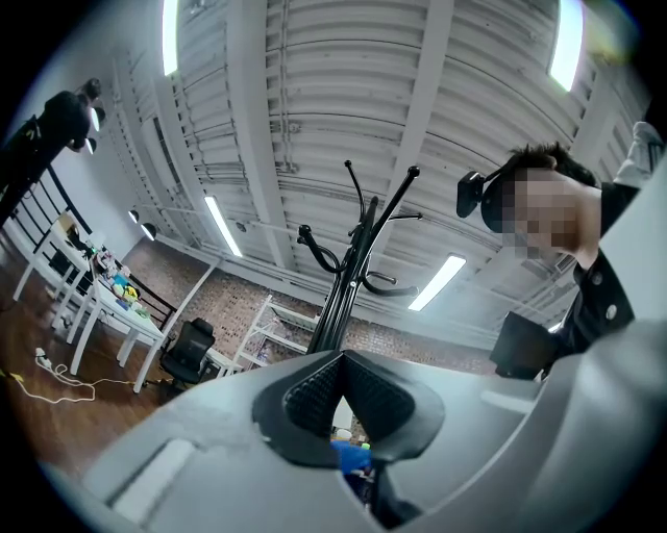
The picture puts the rack located at 344,281 at a depth of 0.29 m.
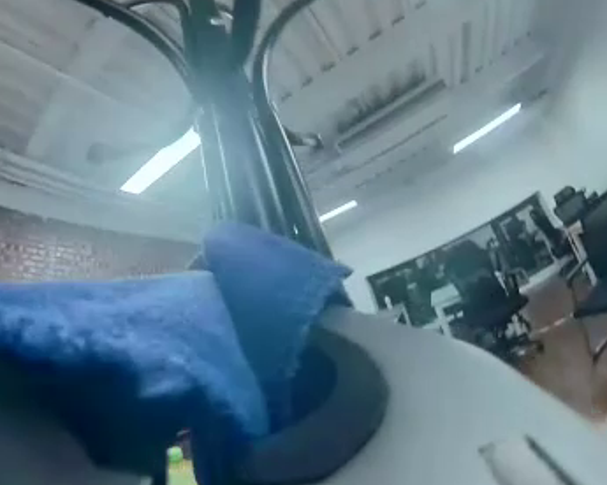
The picture puts the point at 403,181 at a depth of 4.90 m.
